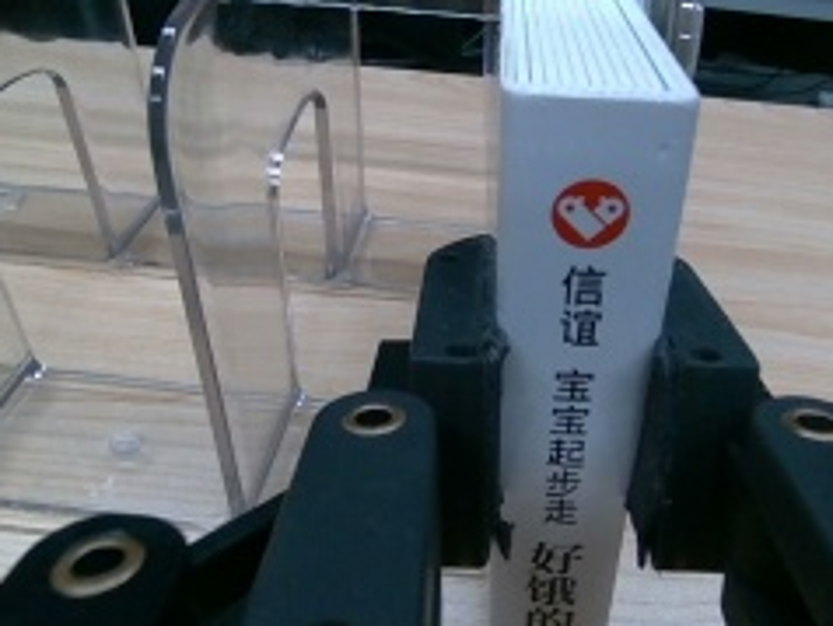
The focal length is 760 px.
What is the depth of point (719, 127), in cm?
37.5
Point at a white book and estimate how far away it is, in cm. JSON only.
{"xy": [600, 96], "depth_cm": 6.4}
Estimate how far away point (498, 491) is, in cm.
8.4
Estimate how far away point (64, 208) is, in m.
0.291
